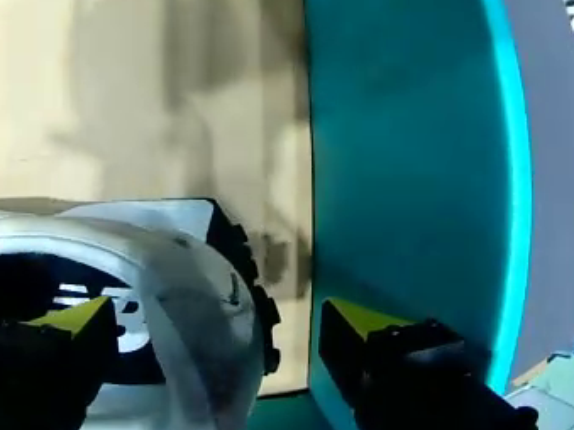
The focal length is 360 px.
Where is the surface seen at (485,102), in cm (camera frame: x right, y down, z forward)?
(5.2, -2.7, 7.9)

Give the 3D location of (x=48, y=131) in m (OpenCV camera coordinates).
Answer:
(-0.128, -0.043, 0.159)

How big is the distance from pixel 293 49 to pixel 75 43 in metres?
0.127

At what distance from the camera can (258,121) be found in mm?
189

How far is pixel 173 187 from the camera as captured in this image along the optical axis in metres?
0.179

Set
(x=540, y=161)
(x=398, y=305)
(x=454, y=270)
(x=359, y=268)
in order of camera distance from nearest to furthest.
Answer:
1. (x=454, y=270)
2. (x=398, y=305)
3. (x=359, y=268)
4. (x=540, y=161)

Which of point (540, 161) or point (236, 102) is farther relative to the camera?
point (540, 161)

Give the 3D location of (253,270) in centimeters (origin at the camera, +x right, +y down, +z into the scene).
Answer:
(-1.8, 2.9, 18.9)

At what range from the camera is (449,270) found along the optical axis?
97 mm

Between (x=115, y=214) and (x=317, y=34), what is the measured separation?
144 millimetres

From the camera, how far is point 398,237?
12.4 cm

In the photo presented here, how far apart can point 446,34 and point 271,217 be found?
13.1 cm

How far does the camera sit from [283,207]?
19.6 centimetres

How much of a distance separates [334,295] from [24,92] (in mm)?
201

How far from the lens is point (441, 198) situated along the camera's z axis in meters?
0.101

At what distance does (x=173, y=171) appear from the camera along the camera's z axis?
179mm

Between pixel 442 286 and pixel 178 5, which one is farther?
pixel 178 5

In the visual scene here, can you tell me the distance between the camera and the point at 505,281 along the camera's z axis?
2.99 inches

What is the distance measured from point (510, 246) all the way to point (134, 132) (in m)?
0.173

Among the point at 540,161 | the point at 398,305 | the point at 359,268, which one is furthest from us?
the point at 540,161

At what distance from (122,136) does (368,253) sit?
134 millimetres

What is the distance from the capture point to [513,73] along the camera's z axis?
0.073 m

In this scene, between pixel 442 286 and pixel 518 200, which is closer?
pixel 518 200
